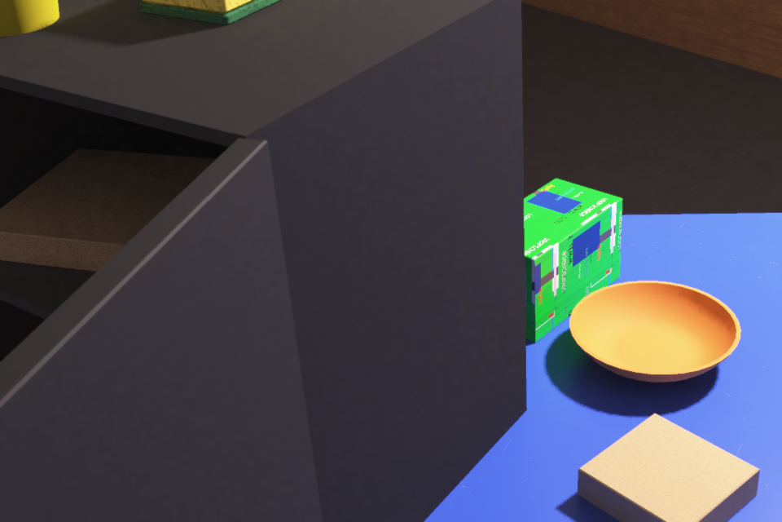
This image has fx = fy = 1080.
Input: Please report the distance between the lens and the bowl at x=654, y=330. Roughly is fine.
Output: Maybe 83 centimeters.
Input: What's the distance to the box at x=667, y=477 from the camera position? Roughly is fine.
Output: 66 centimeters or so.
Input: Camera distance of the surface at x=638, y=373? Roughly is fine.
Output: That's 75 centimeters.
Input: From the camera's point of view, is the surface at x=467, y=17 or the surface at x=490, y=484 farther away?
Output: That would be the surface at x=490, y=484.
